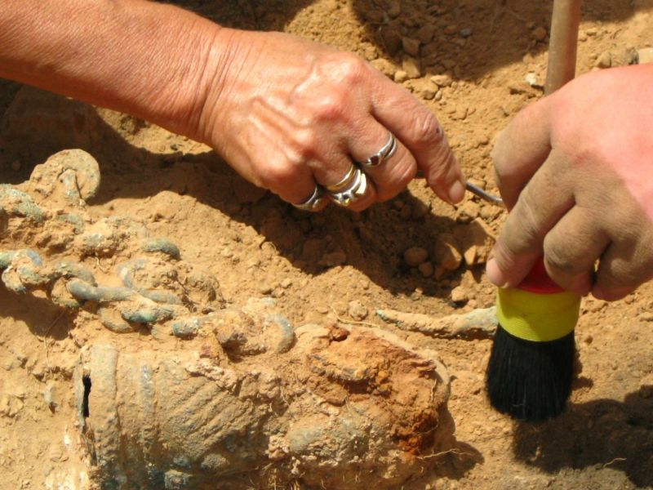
Which is closest to the camera between the surface at 449,233 and the black brush bristle?

The closer one is the black brush bristle.

So how far away from us is the metal pick tool in this picture? Roughly is fine.

Depth: 725 millimetres.

which is deeper the surface at 276,371 or the stacked ring at 350,189

I think the stacked ring at 350,189.

Find the distance between the surface at 195,204 and the camera. Roughly is fine.

Its depth is about 723 millimetres.

What distance separates the surface at 188,403 from the camera? Roughly is fine.

I'd say 561 millimetres.

